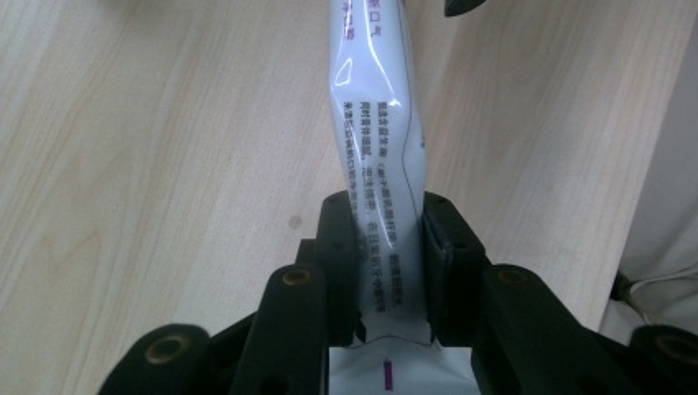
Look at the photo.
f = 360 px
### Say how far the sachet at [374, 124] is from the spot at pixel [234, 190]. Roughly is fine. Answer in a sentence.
The 3D distance between the sachet at [374, 124] and the spot at pixel [234, 190] comes to 4 inches.

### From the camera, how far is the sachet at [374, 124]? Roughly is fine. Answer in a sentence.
The range from the camera to the sachet at [374, 124] is 3 inches.

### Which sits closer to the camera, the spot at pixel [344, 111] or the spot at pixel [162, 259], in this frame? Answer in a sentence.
Looking at the spot at pixel [344, 111] and the spot at pixel [162, 259], what sits nearer the lens is the spot at pixel [344, 111].

